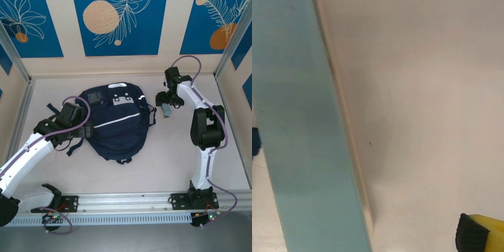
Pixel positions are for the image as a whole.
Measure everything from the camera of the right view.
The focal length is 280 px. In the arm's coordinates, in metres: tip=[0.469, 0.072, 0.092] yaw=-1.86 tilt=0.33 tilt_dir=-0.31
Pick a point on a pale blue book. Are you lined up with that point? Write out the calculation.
Pale blue book: pixel (305, 142)
Going straight down, the gripper lands at: (341, 204)
Gap right in the image: about -0.016 m
Gap up in the image: about 0.025 m
Image right, in the arm's axes = (cos(yaw), sin(yaw)) = (cos(-1.86), sin(-1.86)) = (-0.285, -0.958)
Image up, in the arm's axes = (-sin(yaw), cos(yaw)) = (0.958, -0.285)
Move = gap right * image right + gap up * image up = -0.016 * (-0.285, -0.958) + 0.025 * (0.958, -0.285) = (0.029, 0.008) m
Target = tip + move = (0.469, 0.072) + (0.029, 0.008) = (0.498, 0.080) m
Length of the move = sqrt(0.029^2 + 0.008^2) = 0.030 m
Lined up (within 0.02 m)? 0.030 >= 0.02, so no
